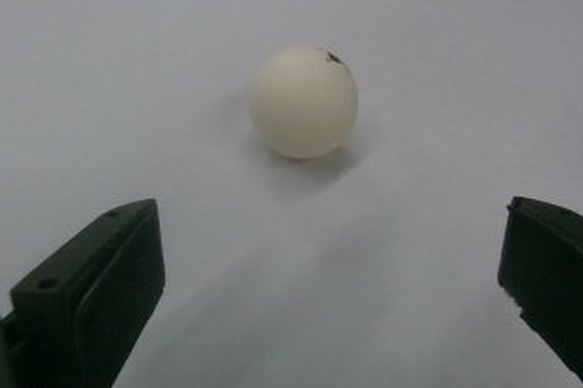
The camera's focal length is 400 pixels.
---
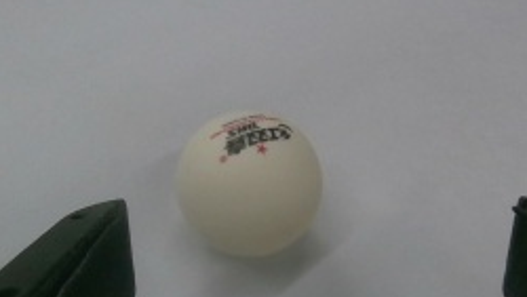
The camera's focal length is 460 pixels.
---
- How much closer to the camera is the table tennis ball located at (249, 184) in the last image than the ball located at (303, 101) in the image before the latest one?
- 2.2 centimeters.
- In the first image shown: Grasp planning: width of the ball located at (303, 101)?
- 3.7 centimeters.
